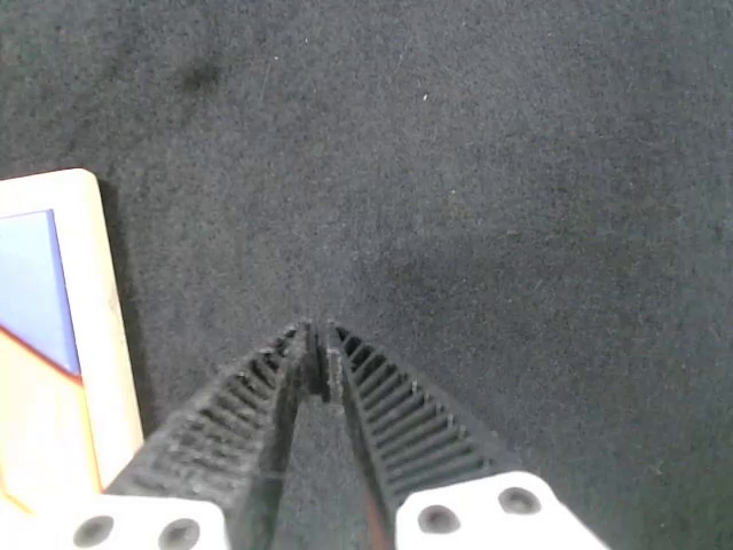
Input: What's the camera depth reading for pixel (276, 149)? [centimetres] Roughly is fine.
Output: 16
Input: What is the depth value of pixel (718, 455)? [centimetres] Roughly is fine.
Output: 15
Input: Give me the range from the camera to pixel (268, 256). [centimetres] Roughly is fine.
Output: 16
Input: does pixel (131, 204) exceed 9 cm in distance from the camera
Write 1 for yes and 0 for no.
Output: 1
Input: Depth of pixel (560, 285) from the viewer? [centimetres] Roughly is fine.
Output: 15
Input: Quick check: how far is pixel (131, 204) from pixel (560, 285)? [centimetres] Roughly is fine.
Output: 13
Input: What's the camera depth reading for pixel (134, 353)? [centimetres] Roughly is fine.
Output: 15
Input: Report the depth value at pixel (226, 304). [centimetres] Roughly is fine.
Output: 15
